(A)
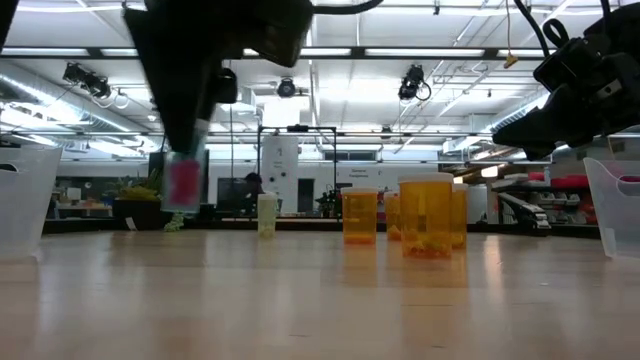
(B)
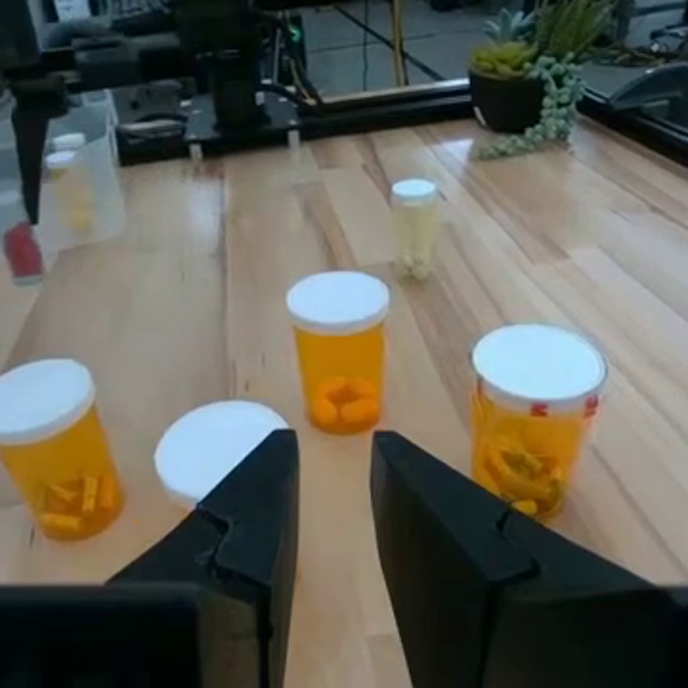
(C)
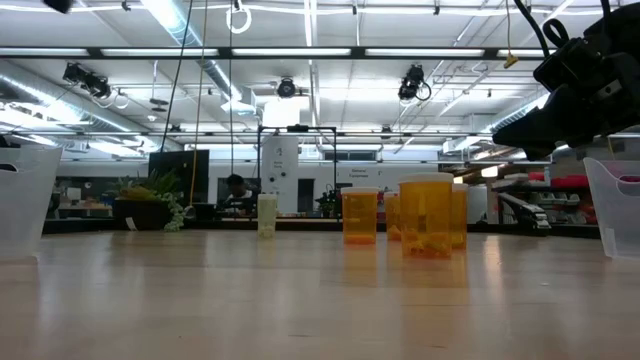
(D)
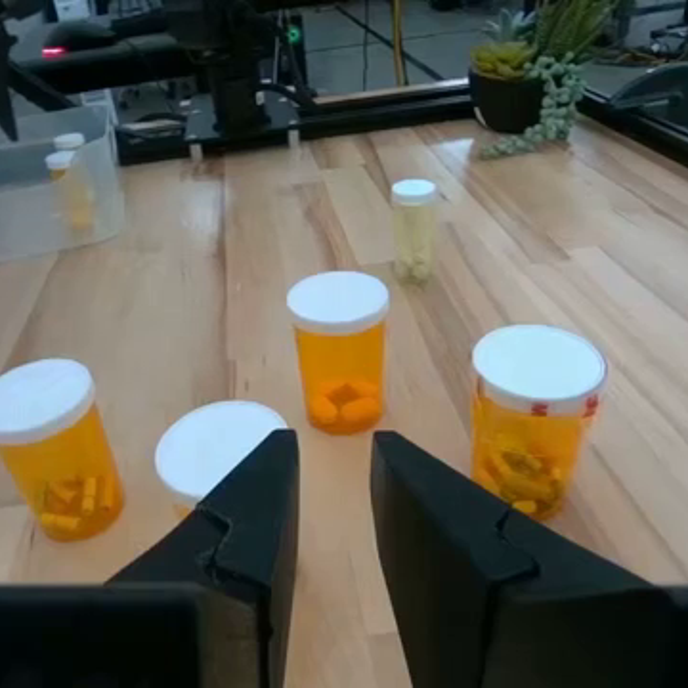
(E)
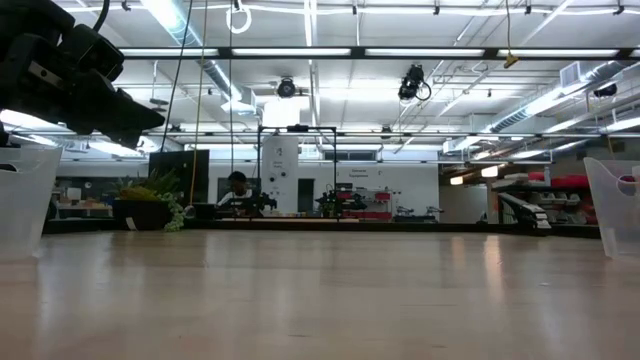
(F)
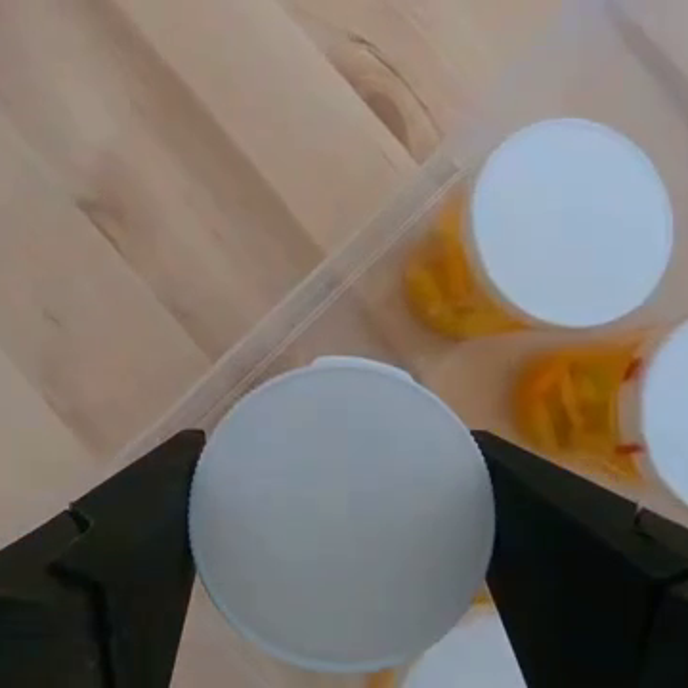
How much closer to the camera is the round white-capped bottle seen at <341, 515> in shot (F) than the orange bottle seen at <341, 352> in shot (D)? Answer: 7.1 inches.
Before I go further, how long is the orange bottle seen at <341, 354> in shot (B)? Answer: ~3.0 inches.
